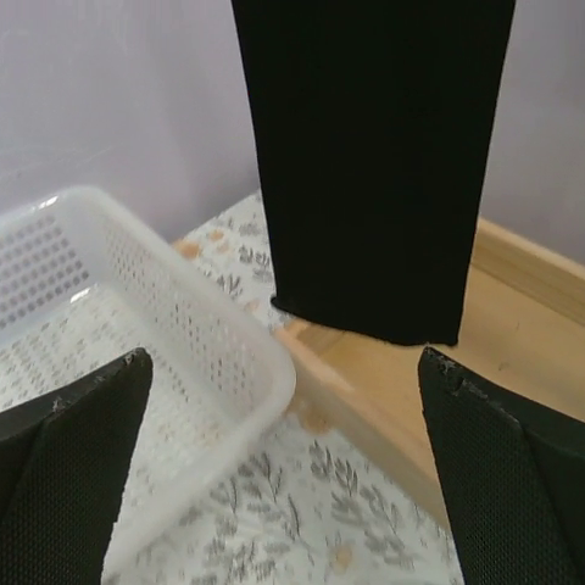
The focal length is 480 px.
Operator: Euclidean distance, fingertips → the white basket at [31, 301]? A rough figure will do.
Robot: Approximately 43 cm.
